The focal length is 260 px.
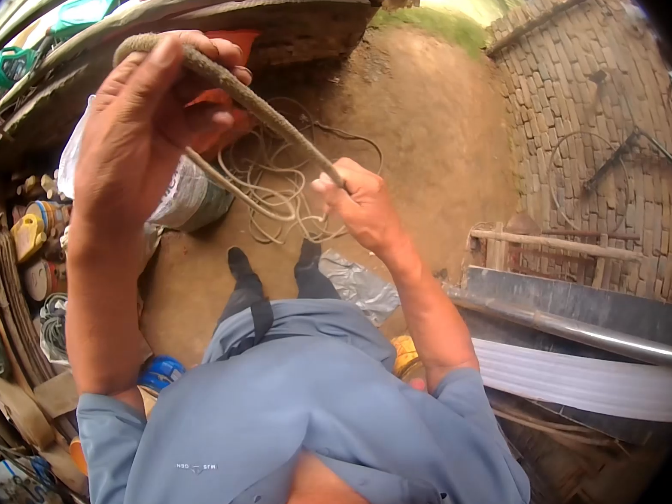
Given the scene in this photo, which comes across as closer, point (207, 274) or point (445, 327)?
point (445, 327)

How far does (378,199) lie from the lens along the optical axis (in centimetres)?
30.6

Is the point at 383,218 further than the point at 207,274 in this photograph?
No

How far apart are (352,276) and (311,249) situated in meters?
0.291

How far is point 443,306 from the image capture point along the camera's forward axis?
338mm

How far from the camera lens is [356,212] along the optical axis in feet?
1.017

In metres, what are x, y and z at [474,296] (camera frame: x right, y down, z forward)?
(0.834, 0.261, 1.410)

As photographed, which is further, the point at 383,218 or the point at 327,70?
the point at 327,70

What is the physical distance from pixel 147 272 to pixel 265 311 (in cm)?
115.0

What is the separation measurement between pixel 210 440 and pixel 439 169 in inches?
63.94

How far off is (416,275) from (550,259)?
1799 millimetres

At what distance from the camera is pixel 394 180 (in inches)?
56.04

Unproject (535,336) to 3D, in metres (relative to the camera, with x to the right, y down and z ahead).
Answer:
(1.185, 0.488, 1.170)

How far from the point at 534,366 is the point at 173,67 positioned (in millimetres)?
1720

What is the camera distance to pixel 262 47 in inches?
34.28

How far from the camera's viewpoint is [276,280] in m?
1.341

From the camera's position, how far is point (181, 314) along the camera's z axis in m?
1.221

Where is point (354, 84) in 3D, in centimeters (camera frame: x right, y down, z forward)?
(11.3, -91.1, 122.8)

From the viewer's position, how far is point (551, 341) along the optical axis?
1.058 meters

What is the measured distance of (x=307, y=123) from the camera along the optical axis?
3.823 feet

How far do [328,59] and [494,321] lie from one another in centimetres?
175.5
